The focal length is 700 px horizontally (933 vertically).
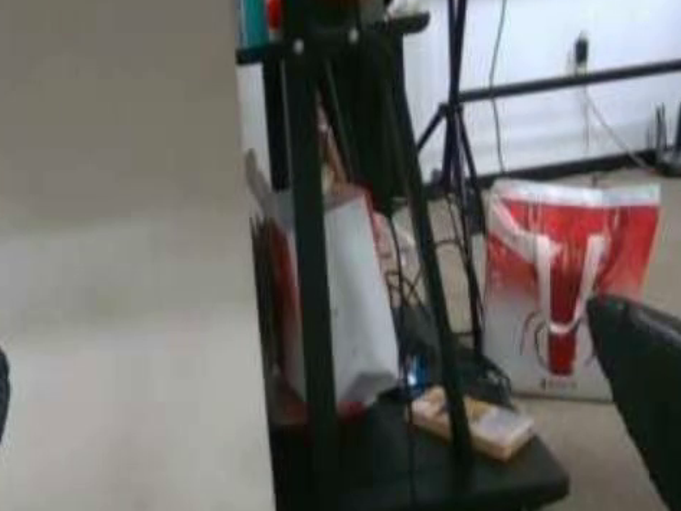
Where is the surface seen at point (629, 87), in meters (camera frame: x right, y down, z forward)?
(1.203, -0.526, 3.167)

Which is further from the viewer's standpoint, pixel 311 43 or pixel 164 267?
pixel 311 43

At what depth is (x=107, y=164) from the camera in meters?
0.809

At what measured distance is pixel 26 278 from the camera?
815 mm

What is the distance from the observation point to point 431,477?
1.087 m

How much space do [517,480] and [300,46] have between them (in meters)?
0.565

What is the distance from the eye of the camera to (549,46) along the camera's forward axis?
309.9 centimetres

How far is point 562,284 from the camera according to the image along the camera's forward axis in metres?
1.388

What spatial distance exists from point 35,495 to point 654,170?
9.408 feet

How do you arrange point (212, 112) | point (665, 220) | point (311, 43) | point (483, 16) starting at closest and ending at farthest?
point (212, 112)
point (311, 43)
point (665, 220)
point (483, 16)

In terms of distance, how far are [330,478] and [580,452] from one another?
0.489 m

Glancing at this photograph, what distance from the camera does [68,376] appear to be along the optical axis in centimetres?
84.6

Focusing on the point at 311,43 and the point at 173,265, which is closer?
the point at 173,265

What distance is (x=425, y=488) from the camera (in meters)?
1.059

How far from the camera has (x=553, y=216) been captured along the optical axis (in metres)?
1.412

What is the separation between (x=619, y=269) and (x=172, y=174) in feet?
2.945

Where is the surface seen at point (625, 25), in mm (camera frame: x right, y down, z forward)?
(1172, -714, 3135)

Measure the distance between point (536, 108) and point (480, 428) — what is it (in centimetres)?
217.9

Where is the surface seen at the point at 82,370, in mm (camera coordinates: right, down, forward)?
(-324, 110, 848)

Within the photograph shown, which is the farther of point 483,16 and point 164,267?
point 483,16

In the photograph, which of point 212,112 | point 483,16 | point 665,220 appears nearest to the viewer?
point 212,112

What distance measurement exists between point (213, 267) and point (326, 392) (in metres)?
0.271

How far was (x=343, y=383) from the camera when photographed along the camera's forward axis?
1139 millimetres
